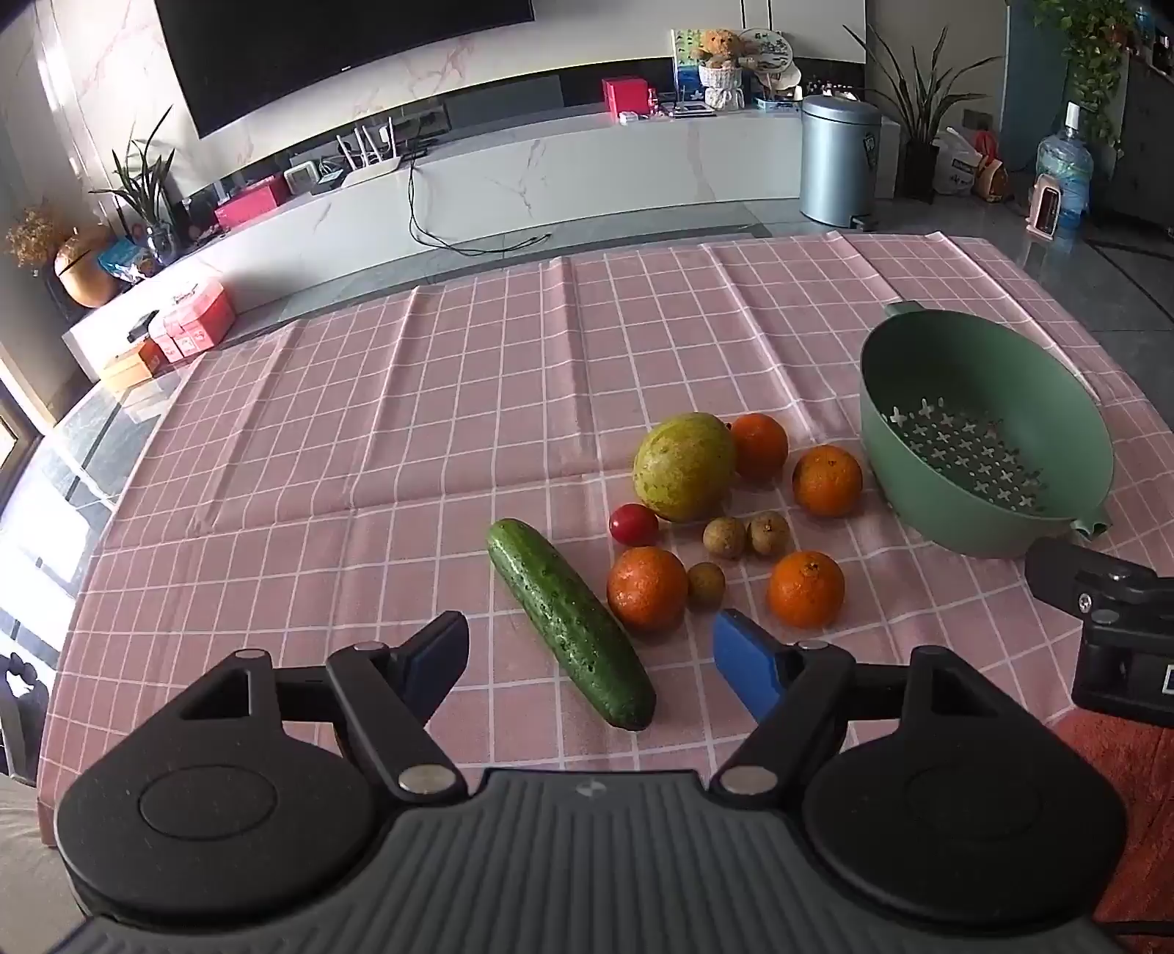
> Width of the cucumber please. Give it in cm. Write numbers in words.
four centimetres
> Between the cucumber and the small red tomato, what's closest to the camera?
the cucumber
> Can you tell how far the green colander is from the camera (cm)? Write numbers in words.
thirty-four centimetres
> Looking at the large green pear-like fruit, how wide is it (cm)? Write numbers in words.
six centimetres
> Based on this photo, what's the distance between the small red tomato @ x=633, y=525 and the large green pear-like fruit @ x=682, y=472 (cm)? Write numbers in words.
five centimetres
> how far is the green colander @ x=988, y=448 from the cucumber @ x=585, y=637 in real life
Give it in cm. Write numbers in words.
thirty-four centimetres
